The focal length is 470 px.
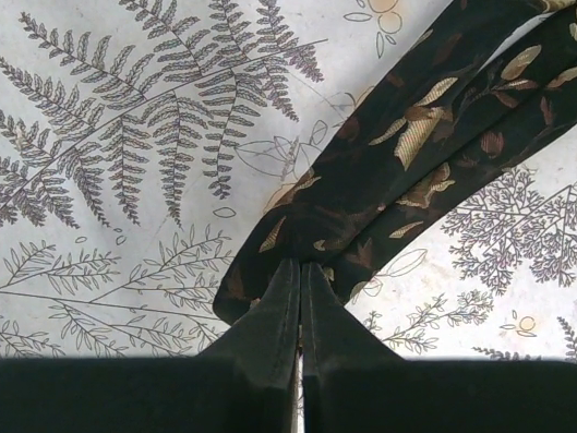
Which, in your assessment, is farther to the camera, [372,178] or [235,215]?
[235,215]

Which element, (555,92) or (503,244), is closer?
(555,92)

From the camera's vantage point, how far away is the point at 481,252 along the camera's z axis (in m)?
0.210

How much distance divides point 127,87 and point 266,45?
59 mm

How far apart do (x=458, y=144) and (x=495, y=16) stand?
0.051 metres

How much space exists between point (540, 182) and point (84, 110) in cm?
19.8

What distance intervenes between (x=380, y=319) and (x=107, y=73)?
6.19 inches

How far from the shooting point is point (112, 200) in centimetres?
20.1

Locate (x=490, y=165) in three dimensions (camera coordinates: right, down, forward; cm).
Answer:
(8.5, -2.2, 19.3)

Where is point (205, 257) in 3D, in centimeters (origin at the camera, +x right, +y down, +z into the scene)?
(-3.6, 1.8, 20.7)

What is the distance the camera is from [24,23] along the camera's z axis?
186mm

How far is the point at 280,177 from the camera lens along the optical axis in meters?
0.201

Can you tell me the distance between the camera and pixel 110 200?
0.201 meters

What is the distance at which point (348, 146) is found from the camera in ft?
0.597

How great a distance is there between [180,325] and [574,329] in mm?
186

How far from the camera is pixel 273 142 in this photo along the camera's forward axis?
0.198 m

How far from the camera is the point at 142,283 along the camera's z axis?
209 mm

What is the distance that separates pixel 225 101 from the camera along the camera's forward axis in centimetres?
19.4

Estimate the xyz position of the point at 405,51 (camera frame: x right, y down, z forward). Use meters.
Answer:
(0.048, -0.068, 0.191)

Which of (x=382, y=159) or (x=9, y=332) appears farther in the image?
(x=9, y=332)

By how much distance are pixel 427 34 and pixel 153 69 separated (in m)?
0.111
